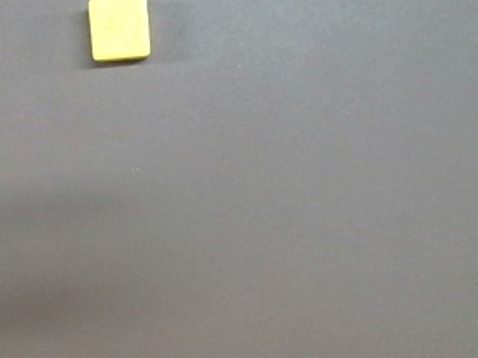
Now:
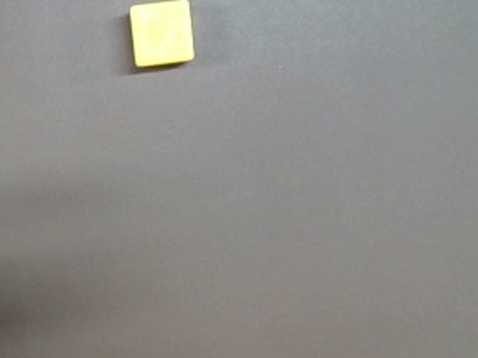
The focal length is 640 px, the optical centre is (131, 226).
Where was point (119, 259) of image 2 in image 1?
[76, 252]
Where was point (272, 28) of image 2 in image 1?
[233, 28]
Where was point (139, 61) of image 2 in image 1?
[96, 56]
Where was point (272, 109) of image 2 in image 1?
[231, 108]
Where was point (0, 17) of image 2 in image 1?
out of view
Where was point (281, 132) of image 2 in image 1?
[239, 132]
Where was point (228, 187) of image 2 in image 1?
[185, 184]
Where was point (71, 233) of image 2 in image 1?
[29, 224]
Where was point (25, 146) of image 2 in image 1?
out of view
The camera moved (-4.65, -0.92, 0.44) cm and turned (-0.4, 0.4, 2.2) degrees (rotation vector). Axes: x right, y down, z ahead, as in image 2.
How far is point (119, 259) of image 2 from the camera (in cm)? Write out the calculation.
In image 1: (76, 252)
Lens distortion: small
Without the rotation = (76, 252) rotated by (0.4, -0.4, -2.2) degrees = (72, 250)
Disparity in x = 72 - 119 = -47 px
Pixels from centre = 72 - 131 = -59 px
Depth = (focal length * move right - pixels from centre * move ahead) / disparity = (640 * (-4.65) - (-59) * 0.44) / (-47) = (-2976 - (-25.96)) / (-47) = -2950.04 / (-47) = 62.8 cm
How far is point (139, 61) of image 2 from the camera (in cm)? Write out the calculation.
In image 1: (96, 56)
Lens distortion: small
Without the rotation = (96, 56) rotated by (0.4, -0.4, -2.2) degrees = (85, 53)
Disparity in x = 85 - 139 = -54 px
Pixels from centre = 85 - 131 = -46 px
Depth = (focal length * move right - pixels from centre * move ahead) / disparity = (640 * (-4.65) - (-46) * 0.44) / (-54) = (-2976 - (-20.24)) / (-54) = -2955.76 / (-54) = 54.7 cm
